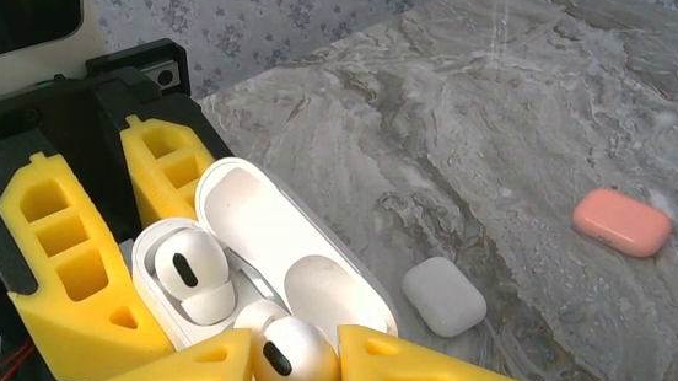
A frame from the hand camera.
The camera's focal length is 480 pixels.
1. Give your best guess for how wide the white earbud @ (189, 261) is. Use cm. Leave out the unit.
1.4
2. Quick question, how long is the white earbud @ (189, 261), in cm? Leave out the unit.
2.1
3. Could you estimate how far the white earbud @ (189, 261) is from the camera, in cm? Leave out the unit.
10.4
